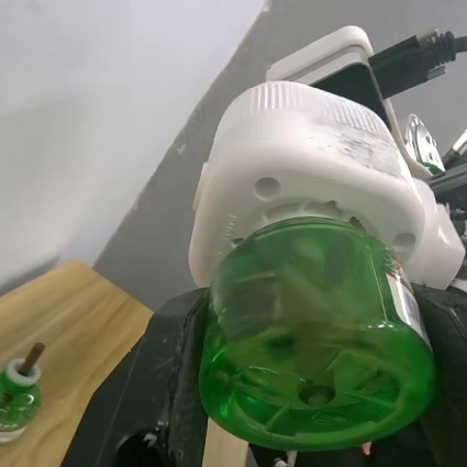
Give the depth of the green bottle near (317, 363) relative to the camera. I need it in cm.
7.2 centimeters.

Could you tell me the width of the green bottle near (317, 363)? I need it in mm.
37 millimeters.

